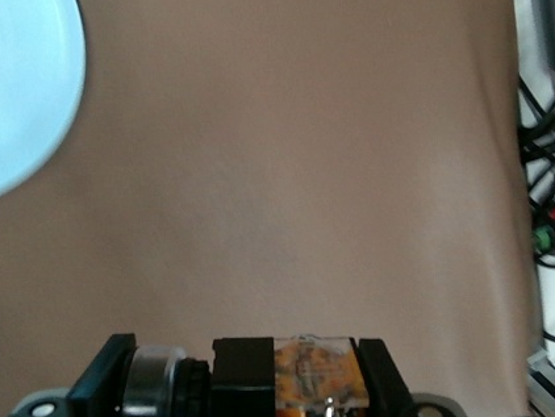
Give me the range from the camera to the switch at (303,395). 128 millimetres
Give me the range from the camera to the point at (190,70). 309 millimetres
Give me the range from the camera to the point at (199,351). 402 millimetres
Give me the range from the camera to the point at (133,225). 341 millimetres
